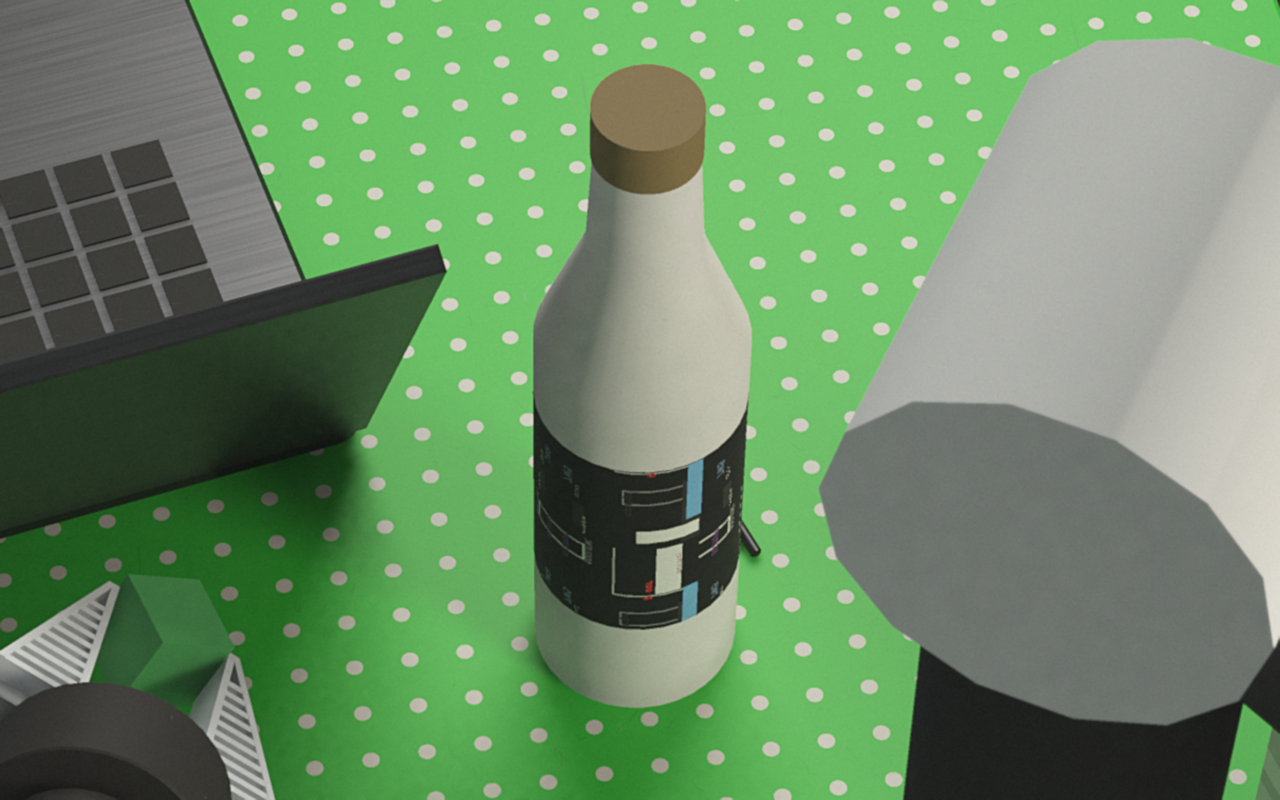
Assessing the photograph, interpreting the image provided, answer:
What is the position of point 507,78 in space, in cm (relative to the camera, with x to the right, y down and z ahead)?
(-4.4, -10.6, 143.3)

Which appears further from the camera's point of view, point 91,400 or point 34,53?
point 34,53

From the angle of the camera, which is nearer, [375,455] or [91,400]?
[91,400]

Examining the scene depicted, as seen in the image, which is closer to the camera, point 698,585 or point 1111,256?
point 1111,256

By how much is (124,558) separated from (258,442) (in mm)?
55

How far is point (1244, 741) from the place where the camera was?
4.188 feet

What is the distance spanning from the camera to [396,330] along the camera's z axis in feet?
3.940

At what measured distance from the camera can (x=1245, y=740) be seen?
4.189ft

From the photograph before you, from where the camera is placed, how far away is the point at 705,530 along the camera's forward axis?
122.2 centimetres

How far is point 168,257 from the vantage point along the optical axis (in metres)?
1.367

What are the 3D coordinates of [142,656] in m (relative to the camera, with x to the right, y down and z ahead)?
(-0.133, 0.069, 1.167)

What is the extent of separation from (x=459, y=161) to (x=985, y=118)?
0.568 ft

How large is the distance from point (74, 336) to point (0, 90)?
0.108 metres

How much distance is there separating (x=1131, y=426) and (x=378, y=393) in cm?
71.5

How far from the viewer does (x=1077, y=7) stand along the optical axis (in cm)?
145.7

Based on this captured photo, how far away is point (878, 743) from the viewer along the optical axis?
127.4 centimetres

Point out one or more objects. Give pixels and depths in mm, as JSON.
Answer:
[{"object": "bottle", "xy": [640, 414], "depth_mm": 1171}]

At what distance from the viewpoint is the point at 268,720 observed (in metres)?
1.276
